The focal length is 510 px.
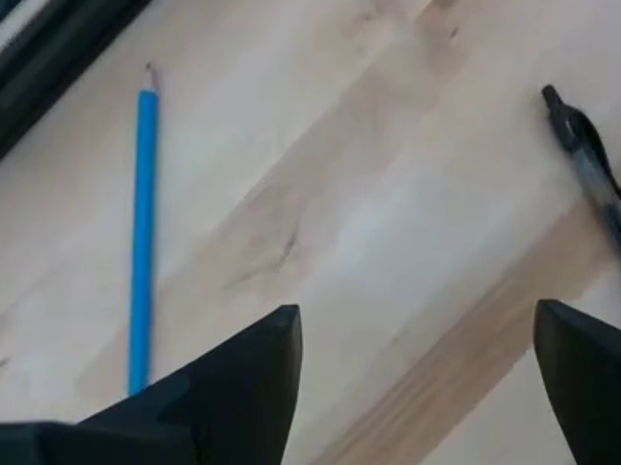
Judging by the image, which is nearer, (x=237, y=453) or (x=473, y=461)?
(x=237, y=453)

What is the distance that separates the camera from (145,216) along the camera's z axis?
0.227m

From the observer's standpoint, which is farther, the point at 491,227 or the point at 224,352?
the point at 491,227

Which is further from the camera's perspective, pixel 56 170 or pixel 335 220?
pixel 56 170

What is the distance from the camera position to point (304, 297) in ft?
0.708

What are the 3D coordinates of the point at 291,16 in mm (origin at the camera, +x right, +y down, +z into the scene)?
(-8, -96, 226)

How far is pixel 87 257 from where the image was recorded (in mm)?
234

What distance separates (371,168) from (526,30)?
0.090m

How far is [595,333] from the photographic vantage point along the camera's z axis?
0.269ft

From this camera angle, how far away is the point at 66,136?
9.44 inches

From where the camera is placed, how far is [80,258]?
234 millimetres

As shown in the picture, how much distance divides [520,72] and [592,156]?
0.047 metres

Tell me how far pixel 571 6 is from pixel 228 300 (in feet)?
0.638

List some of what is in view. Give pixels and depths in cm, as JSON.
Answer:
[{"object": "black pen", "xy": [618, 230], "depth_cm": 19.2}, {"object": "light blue pencil", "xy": [145, 238], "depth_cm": 22.7}]

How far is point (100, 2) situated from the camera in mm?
228

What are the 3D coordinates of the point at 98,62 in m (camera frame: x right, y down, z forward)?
(-0.095, -0.077, 0.240)

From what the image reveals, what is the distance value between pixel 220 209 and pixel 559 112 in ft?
0.489

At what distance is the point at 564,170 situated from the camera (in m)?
0.200
